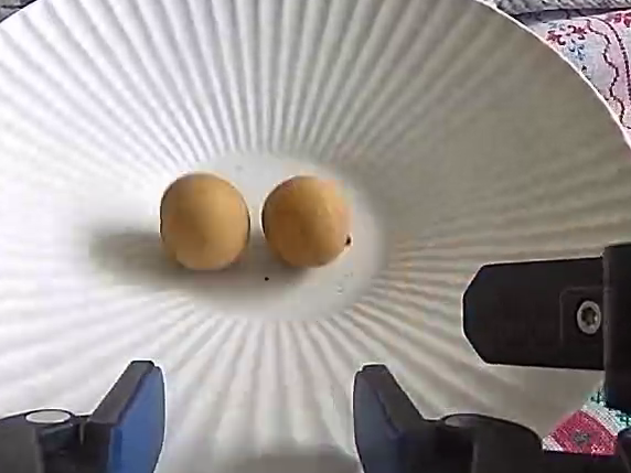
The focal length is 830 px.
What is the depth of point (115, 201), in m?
0.244
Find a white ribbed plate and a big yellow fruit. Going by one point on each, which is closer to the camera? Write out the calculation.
White ribbed plate: pixel (469, 148), depth ≈ 25.4 cm
Big yellow fruit: pixel (205, 222), depth ≈ 22.2 cm
Depths: 22.2 < 25.4
Answer: big yellow fruit
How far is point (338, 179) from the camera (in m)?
0.264
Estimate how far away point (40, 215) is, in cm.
22.8
